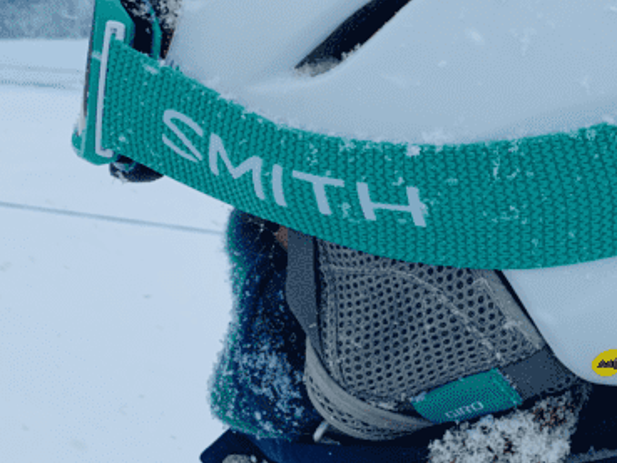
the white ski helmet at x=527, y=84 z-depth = 405 millimeters
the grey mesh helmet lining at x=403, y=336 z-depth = 425 millimeters
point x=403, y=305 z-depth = 428 millimeters
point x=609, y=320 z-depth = 419 millimeters
